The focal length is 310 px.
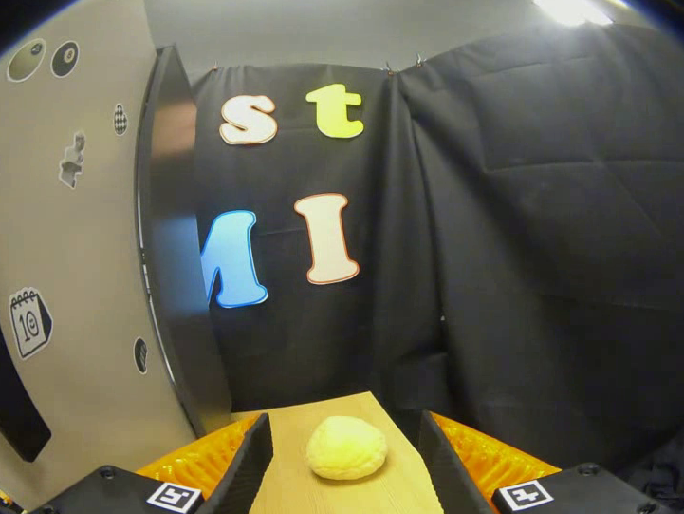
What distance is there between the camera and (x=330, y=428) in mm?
447

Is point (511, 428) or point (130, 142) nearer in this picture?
point (130, 142)

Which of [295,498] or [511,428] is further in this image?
[511,428]

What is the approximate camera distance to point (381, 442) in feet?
1.380

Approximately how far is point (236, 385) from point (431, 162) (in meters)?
0.953

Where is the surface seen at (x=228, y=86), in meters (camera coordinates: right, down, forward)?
(-0.386, -0.682, 0.843)

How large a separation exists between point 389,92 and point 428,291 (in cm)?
85.1

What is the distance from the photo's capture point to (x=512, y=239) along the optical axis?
66.0 centimetres

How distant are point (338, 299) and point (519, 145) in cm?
70.2

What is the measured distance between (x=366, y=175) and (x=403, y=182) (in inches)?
4.77

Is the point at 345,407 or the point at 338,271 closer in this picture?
the point at 345,407

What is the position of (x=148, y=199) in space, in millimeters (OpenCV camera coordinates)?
(-223, -84, 296)

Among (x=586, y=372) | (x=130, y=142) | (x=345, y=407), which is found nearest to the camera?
(x=130, y=142)

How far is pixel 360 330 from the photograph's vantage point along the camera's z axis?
89.7cm

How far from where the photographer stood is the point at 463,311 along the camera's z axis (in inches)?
30.26

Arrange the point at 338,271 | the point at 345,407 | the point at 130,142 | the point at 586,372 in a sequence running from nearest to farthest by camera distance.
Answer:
the point at 130,142 < the point at 586,372 < the point at 345,407 < the point at 338,271

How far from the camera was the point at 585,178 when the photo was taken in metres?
0.479

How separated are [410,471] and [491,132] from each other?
0.904 metres

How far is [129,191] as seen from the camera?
275 mm

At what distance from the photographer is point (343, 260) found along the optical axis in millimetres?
902

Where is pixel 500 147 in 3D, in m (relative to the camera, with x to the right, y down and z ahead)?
(0.403, -0.334, 0.664)

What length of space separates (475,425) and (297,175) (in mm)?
977

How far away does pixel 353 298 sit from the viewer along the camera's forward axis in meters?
0.899
